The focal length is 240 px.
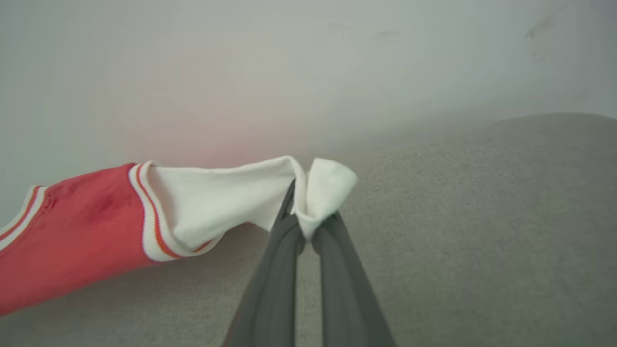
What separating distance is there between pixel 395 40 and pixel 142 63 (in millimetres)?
315

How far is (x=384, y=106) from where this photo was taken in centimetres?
34.5

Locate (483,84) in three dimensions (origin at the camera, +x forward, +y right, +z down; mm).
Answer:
(330, 254, -125)

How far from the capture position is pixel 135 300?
22.9 cm

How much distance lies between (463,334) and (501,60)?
346mm

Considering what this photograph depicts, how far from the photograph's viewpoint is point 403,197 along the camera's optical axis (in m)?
0.233

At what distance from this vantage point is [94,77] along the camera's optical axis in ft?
0.946

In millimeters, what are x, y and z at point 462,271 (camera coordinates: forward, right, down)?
(171, 116, 75)

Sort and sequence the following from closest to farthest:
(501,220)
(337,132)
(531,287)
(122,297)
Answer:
(531,287), (501,220), (122,297), (337,132)

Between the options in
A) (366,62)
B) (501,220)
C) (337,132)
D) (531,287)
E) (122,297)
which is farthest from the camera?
(337,132)

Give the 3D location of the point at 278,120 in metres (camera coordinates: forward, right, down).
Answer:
(0.348, -0.043, -0.076)

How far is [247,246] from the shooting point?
0.226m

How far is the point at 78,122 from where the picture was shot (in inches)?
12.90

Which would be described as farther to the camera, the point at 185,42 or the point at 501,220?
the point at 185,42

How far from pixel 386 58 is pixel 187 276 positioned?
343 millimetres

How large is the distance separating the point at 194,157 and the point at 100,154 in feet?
0.491

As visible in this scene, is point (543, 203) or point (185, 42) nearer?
point (543, 203)

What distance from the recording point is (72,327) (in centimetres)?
22.6

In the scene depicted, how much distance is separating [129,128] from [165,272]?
0.226m

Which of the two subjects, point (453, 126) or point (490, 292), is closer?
point (490, 292)

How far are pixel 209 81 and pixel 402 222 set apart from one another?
0.285 m

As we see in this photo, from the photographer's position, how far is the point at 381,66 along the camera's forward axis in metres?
0.305

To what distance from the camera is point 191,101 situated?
0.320 m
